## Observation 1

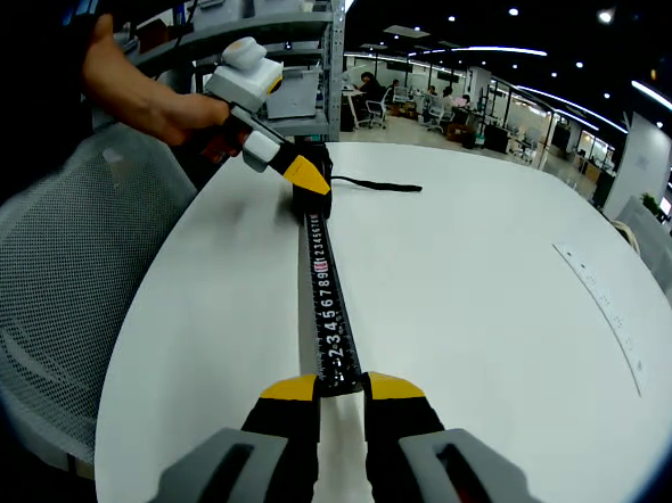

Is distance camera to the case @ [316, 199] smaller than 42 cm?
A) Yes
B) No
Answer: A
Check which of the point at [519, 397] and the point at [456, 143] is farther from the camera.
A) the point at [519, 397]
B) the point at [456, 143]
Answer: B
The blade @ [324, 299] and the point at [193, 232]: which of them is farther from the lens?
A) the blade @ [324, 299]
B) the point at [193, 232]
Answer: B
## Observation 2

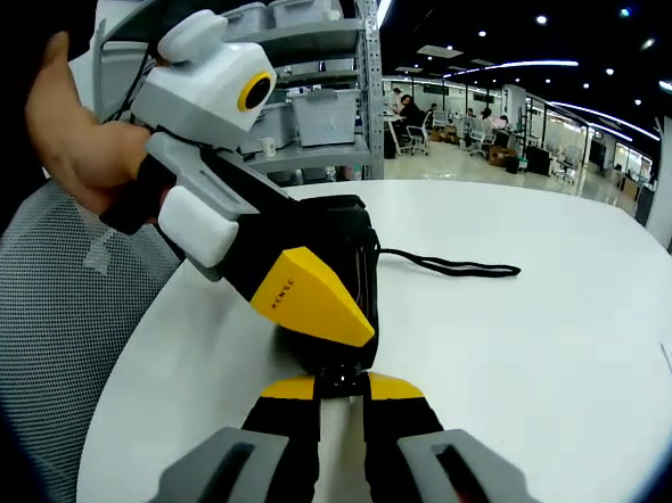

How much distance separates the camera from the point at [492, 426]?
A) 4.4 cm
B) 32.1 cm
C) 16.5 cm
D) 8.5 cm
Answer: D
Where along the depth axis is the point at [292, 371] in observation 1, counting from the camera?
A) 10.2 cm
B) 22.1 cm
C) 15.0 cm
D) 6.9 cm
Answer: C
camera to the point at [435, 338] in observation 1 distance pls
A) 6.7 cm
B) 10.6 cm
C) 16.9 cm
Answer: C
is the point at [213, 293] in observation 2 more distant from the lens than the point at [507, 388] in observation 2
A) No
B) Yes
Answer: B
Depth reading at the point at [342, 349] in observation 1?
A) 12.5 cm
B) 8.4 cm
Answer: A
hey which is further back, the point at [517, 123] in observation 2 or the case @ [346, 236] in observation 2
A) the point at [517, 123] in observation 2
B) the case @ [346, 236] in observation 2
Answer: A
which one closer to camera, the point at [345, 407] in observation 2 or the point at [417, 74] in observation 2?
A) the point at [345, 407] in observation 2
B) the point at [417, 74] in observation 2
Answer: A
